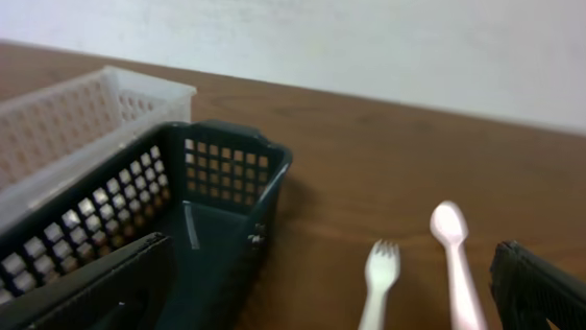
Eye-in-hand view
**Question:** Fingertips: closer than 20 cm to the pale utensil located at column 448, row 227? True or false?
**Answer:** False

